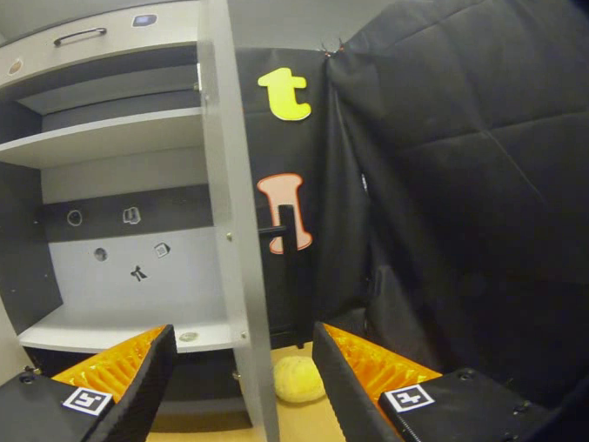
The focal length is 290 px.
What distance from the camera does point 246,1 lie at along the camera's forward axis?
1.03 metres

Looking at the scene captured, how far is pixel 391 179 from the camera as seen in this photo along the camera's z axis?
37.68 inches

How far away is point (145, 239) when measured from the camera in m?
0.67

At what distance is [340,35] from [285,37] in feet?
1.03

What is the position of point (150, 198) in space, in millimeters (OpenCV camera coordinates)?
(-380, -66, 665)

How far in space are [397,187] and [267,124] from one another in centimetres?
55.6

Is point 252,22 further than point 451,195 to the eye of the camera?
Yes

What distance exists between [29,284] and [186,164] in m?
0.56

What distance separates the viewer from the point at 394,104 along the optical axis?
2.691 feet

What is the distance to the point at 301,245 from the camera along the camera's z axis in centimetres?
106.5

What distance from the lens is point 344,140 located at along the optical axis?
1110 millimetres

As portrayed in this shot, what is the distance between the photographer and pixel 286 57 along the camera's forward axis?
1081 mm

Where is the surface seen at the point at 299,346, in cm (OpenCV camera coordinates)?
(3.7, 52.4, 94.0)

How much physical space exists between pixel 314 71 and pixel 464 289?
3.784ft

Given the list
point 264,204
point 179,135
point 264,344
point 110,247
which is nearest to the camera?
point 264,344

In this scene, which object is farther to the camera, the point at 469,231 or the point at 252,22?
the point at 252,22

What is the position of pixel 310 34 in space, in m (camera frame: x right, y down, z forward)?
(0.133, -1.074, 1.137)

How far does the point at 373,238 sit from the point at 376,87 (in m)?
0.66

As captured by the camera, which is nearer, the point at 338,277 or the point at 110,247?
the point at 110,247

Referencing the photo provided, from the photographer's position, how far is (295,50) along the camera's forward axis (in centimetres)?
109.9

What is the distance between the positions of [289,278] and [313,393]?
527mm

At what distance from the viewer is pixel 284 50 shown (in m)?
1.08

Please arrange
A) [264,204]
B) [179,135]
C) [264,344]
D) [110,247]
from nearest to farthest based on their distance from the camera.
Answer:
[264,344] → [179,135] → [110,247] → [264,204]
